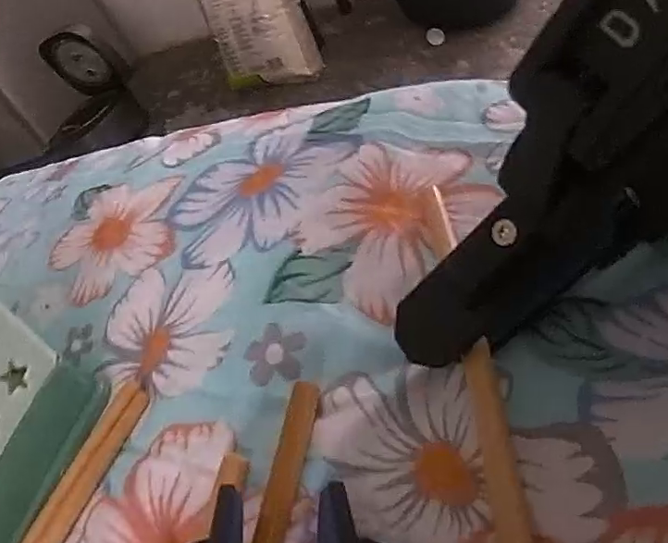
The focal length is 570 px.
From where this photo was taken, how far away is the spot at pixel (390, 520)?
(A) 11.0 centimeters
(B) 16.7 centimeters
Answer:
A
From where this photo was taken, how far away is the spot at pixel (42, 520)?
(A) 6.6 centimeters
(B) 13.7 centimeters
Answer:
B
From where this photo was taken, how far away is the spot at pixel (613, 499)?
(A) 18.0 centimeters
(B) 9.7 centimeters
Answer:
B
